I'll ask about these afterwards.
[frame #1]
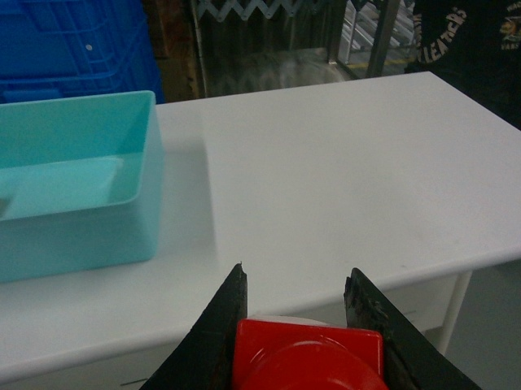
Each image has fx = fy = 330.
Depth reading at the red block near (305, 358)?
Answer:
63 millimeters
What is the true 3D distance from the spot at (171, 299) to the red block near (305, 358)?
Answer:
315 millimeters
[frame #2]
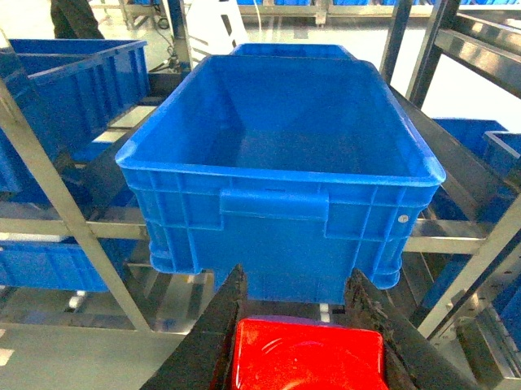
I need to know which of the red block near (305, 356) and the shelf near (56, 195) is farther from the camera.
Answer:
the shelf
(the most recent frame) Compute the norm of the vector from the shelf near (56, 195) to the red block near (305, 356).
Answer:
519 millimeters
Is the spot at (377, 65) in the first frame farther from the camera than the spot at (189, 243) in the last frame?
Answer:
yes
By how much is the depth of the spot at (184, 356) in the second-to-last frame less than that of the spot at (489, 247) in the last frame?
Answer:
426 millimeters
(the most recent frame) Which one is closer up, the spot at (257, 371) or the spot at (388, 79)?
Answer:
the spot at (257, 371)
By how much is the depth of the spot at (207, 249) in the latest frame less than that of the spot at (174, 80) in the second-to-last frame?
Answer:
738 millimeters
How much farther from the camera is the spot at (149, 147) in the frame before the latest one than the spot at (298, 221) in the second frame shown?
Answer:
66 millimeters
